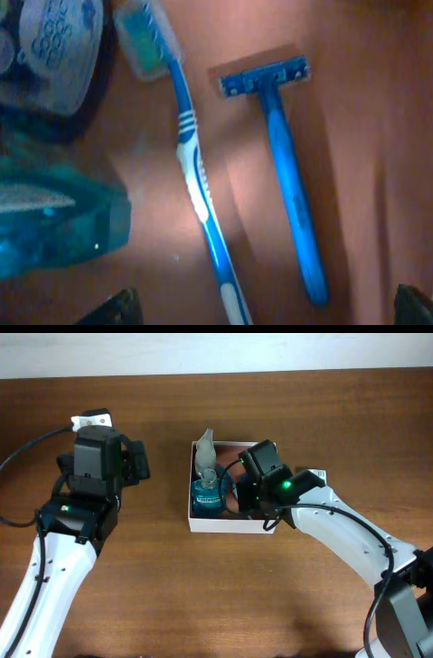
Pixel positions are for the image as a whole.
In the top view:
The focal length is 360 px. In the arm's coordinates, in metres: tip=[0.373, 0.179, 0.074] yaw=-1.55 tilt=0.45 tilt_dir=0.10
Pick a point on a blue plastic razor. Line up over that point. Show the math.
Blue plastic razor: pixel (287, 195)
Spot straight below the gripper: (266, 250)
Error right in the picture ≈ 0.010 m
Error up in the picture ≈ 0.028 m
Picture right, in the arm's axes = (cos(yaw), sin(yaw)) = (cos(-1.55), sin(-1.55)) = (0.021, -1.000)
Picture up, in the arm's axes = (-sin(yaw), cos(yaw)) = (1.000, 0.021)
Move = error right * picture right + error up * picture up = 0.010 * (0.021, -1.000) + 0.028 * (1.000, 0.021) = (0.028, -0.009) m
New position = tip + move = (0.373, 0.179) + (0.028, -0.009) = (0.401, 0.170) m
Distance to move = sqrt(0.028^2 + (-0.009)^2) = 0.029 m
Already lined up (within 0.02 m)? 0.029 >= 0.02, so no
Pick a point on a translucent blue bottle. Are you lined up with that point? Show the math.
Translucent blue bottle: pixel (9, 240)
Spot straight below the gripper: (266, 250)
Error right in the picture ≈ -0.072 m
Error up in the picture ≈ 0.016 m
Picture right, in the arm's axes = (cos(yaw), sin(yaw)) = (cos(-1.55), sin(-1.55)) = (0.021, -1.000)
Picture up, in the arm's axes = (-sin(yaw), cos(yaw)) = (1.000, 0.021)
Move = error right * picture right + error up * picture up = -0.072 * (0.021, -1.000) + 0.016 * (1.000, 0.021) = (0.014, 0.072) m
New position = tip + move = (0.373, 0.179) + (0.014, 0.072) = (0.387, 0.251) m
Distance to move = sqrt(0.014^2 + 0.072^2) = 0.073 m
Lined up (within 0.02 m)? 0.073 >= 0.02, so no
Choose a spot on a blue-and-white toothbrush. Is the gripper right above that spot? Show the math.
Blue-and-white toothbrush: pixel (198, 195)
Spot straight below the gripper: (266, 250)
Error right in the picture ≈ -0.033 m
Error up in the picture ≈ 0.028 m
Picture right, in the arm's axes = (cos(yaw), sin(yaw)) = (cos(-1.55), sin(-1.55)) = (0.021, -1.000)
Picture up, in the arm's axes = (-sin(yaw), cos(yaw)) = (1.000, 0.021)
Move = error right * picture right + error up * picture up = -0.033 * (0.021, -1.000) + 0.028 * (1.000, 0.021) = (0.027, 0.034) m
New position = tip + move = (0.373, 0.179) + (0.027, 0.034) = (0.400, 0.213) m
Distance to move = sqrt(0.027^2 + 0.034^2) = 0.043 m
Lined up (within 0.02 m)? 0.043 >= 0.02, so no
